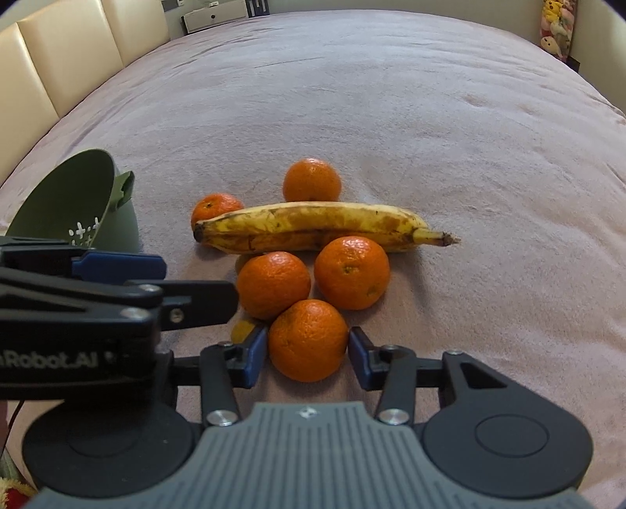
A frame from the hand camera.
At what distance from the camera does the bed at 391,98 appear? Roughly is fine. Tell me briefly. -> The z-distance from the camera to the bed at 391,98 is 0.35 m.
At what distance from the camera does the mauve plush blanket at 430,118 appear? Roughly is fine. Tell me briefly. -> The z-distance from the camera to the mauve plush blanket at 430,118 is 0.31 m.
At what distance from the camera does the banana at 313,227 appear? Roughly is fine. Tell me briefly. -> The z-distance from the camera to the banana at 313,227 is 0.20 m.
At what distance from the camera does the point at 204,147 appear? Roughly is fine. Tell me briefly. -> The z-distance from the camera to the point at 204,147 is 0.33 m.
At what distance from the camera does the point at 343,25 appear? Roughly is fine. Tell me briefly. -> The z-distance from the camera to the point at 343,25 is 0.71 m.
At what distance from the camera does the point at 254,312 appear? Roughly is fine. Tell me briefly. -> The z-distance from the camera to the point at 254,312 is 0.17 m.
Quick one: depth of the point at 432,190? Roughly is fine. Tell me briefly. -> From the viewpoint of this photo, the point at 432,190 is 0.24 m away.
